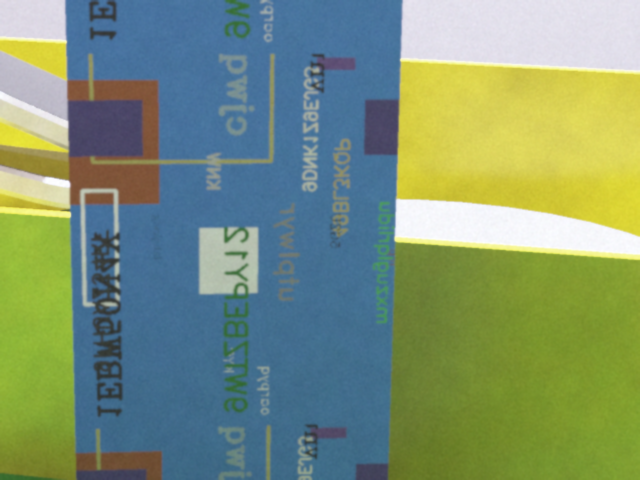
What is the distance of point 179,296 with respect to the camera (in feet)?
1.077

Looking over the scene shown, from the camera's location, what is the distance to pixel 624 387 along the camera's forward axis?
0.430 m

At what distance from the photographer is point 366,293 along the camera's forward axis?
33.2cm

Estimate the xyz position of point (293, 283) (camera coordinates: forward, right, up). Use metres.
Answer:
(0.330, -0.005, -0.008)

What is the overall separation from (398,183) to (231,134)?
1.237 ft

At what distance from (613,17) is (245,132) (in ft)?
11.101

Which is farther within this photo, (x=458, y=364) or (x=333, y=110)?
(x=458, y=364)

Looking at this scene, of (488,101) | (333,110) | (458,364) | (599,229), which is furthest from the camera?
(488,101)

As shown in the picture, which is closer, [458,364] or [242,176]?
[242,176]

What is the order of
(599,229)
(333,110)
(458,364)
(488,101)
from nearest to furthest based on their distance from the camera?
1. (333,110)
2. (458,364)
3. (599,229)
4. (488,101)

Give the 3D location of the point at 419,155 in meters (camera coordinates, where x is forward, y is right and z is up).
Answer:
(0.689, 0.040, 0.034)

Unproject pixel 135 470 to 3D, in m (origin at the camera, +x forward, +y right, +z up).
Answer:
(0.337, -0.036, -0.045)

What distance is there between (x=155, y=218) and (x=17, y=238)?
139 millimetres

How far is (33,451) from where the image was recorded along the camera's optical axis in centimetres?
47.0

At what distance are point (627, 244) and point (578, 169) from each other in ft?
0.217

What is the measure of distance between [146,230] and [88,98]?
0.090 ft

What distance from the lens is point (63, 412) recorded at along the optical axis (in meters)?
0.465

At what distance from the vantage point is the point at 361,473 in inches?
13.48

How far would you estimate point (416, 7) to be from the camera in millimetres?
3677

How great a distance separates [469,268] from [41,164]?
173 millimetres

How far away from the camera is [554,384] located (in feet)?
1.424

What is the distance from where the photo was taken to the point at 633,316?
42.5 centimetres
